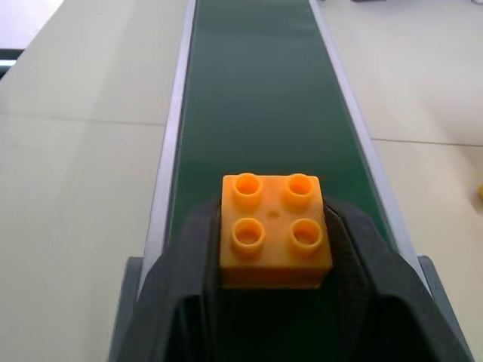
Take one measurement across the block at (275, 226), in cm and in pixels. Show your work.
True span ≈ 3.4 cm
Edge pixels: (275, 175), (275, 288)
Span in pixels = 288 − 175 = 113 px
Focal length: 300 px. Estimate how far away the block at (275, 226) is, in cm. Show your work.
Distance = focal length × true span ÷ span in pixels = 300 × 3.4 ÷ 113 = 9.0 cm
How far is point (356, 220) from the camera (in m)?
0.076
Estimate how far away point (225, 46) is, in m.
0.170
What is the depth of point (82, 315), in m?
0.146
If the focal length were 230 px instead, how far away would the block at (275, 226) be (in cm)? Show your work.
Distance = focal length × true span ÷ span in pixels = 230 × 3.4 ÷ 113 = 6.9 cm
